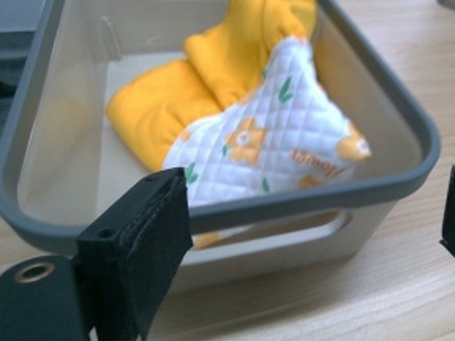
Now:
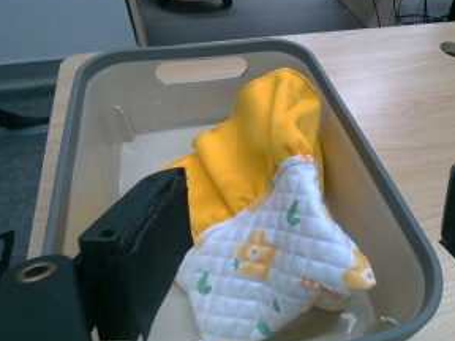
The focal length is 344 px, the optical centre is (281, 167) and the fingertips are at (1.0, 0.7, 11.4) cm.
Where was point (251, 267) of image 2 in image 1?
[240, 152]
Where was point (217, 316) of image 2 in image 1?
[203, 201]
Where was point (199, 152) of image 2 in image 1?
[189, 55]
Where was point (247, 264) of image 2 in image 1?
[236, 150]
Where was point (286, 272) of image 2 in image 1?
[277, 148]
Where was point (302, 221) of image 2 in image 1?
[294, 95]
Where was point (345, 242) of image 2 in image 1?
[339, 114]
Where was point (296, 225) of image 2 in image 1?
[288, 101]
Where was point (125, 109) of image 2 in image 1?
[113, 22]
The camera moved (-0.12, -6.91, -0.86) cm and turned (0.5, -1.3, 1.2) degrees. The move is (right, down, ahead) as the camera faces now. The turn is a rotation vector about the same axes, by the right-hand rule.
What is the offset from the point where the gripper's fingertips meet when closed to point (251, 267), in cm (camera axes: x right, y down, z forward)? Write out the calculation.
Match in image 1: (240, 152)
Lens distortion: small
With the camera's turn undone = (240, 152) rotated by (-0.5, 1.3, -1.2) degrees = (248, 156)
Parallax in y = 156 - 267 = -111 px
Pixels from centre = 156 - 167 = -11 px
Depth = (focal length · move down - pixels from centre · move ahead) / parallax = (344 · (-6.91) - (-11) · (-0.86)) / (-111) = (-2377.04 - 9.46) / (-111) = -2386.5 / (-111) = 21.5 cm
Right of the camera = (x - centre x) · depth / focal length = (251 - 281) · 21.5 / 344 = -1.9 cm
Down from the camera = (y - centre y) · depth / focal length = (267 - 167) · 21.5 / 344 = 6.2 cm
From the fingertips = (right, down, depth) - fingertips = (-1.9, 6.2, 21.5) - (1.0, 0.7, 11.4) = (-2.9, 5.5, 10.1) cm
Between the fingers? no
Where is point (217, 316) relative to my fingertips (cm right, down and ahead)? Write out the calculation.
Match in image 1: (203, 201)
Lens distortion: small
With the camera's turn undone = (203, 201) rotated by (-0.5, 1.3, -1.2) degrees = (212, 205)
Parallax in y = 205 - 316 = -111 px
Pixels from centre = 205 - 167 = 38 px
Depth = (focal length · move down - pixels from centre · move ahead) / parallax = (344 · (-6.91) - 38 · (-0.86)) / (-111) = (-2377.04 - (-32.68)) / (-111) = -2344.36 / (-111) = 21.1 cm
Right of the camera = (x - centre x) · depth / focal length = (217 - 281) · 21.1 / 344 = -3.9 cm
Down from the camera = (y - centre y) · depth / focal length = (316 - 167) · 21.1 / 344 = 9.1 cm
From the fingertips = (right, down, depth) - fingertips = (-3.9, 9.1, 21.1) - (1.0, 0.7, 11.4) = (-4.9, 8.4, 9.7) cm
Between the fingers? no
